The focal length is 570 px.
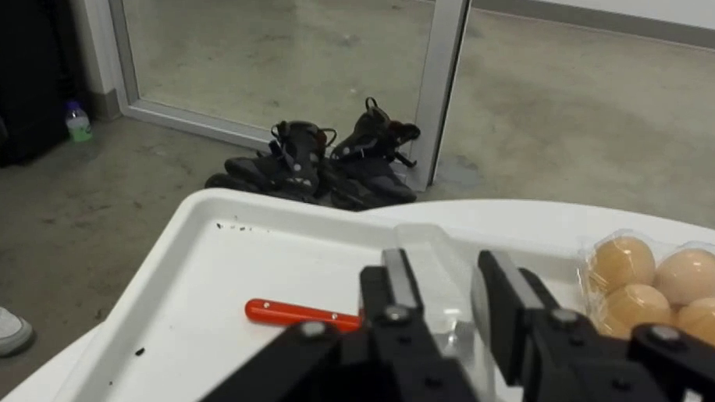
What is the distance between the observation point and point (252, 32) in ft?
8.231

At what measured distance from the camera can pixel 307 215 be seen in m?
0.477

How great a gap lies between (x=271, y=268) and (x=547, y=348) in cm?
35.2

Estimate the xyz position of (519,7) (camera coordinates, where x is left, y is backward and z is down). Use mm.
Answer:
(-810, -2962, -971)

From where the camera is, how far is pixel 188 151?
1.811m

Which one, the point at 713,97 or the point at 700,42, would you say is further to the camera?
the point at 700,42

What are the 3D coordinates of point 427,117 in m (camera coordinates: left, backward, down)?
(-0.190, -1.587, -0.228)

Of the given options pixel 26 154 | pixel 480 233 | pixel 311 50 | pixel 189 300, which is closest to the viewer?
pixel 189 300

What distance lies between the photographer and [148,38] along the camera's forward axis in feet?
7.634

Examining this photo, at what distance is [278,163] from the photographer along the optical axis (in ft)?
5.289

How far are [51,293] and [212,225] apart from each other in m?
1.013

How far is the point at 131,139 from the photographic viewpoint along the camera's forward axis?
183.0 centimetres

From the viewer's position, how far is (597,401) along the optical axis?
93mm

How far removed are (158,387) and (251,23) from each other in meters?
2.427

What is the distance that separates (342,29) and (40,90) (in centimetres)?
134.3

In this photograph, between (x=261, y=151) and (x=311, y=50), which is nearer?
(x=261, y=151)

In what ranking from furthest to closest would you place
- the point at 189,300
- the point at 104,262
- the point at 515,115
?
the point at 515,115
the point at 104,262
the point at 189,300

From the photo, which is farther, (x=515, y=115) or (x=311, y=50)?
(x=311, y=50)

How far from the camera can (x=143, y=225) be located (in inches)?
58.93

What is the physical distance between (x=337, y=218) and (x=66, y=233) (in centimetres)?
121.4

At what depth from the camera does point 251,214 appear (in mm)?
481

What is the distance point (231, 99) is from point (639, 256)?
1.799 meters

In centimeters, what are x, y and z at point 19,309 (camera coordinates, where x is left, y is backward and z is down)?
(75.4, -124.0, 24.2)
